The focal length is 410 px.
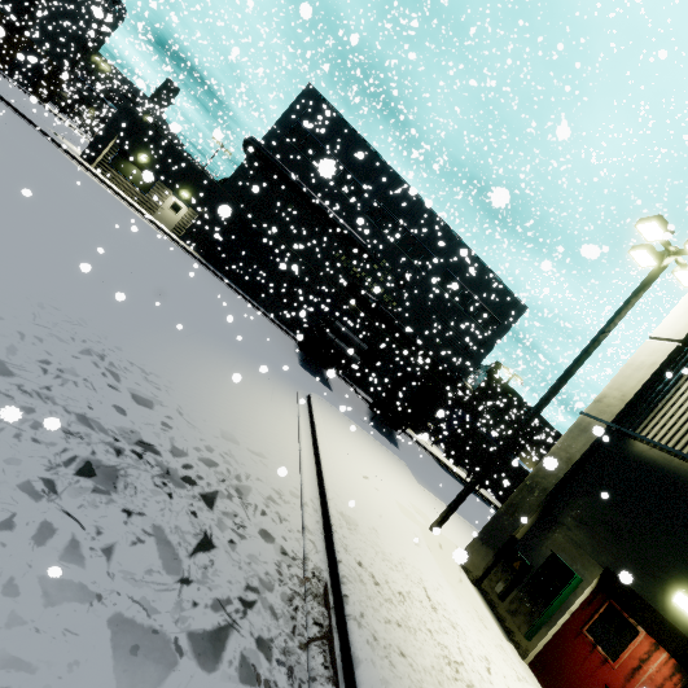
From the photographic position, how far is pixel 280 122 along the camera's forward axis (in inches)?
1259

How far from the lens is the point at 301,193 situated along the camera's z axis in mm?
31877

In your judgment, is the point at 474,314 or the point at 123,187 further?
the point at 474,314

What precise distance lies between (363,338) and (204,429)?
2806cm

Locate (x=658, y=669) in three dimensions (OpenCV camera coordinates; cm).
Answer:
(474, 490, 564)

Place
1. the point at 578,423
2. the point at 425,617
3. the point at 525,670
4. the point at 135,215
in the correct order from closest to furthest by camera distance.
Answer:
1. the point at 425,617
2. the point at 525,670
3. the point at 578,423
4. the point at 135,215

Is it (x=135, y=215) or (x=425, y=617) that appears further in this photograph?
(x=135, y=215)

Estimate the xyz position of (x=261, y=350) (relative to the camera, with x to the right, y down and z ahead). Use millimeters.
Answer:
(-3437, 317, 17750)

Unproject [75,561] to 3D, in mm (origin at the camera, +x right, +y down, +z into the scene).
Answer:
(-2081, 1705, 3285)

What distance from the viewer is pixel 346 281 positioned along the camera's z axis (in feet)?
112

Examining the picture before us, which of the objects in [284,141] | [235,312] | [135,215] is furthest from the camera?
[284,141]

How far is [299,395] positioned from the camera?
1491cm

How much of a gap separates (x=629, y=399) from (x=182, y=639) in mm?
9888

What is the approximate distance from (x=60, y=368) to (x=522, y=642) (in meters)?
9.13

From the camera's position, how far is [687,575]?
239 inches

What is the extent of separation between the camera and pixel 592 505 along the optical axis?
8.24 m

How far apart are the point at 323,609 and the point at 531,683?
4789 mm

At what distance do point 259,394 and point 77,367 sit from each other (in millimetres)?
5807

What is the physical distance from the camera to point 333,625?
462 centimetres

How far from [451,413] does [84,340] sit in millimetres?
44786

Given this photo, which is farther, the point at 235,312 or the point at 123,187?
the point at 123,187

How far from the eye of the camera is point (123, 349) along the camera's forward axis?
7652 millimetres

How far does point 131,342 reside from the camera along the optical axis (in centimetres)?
819
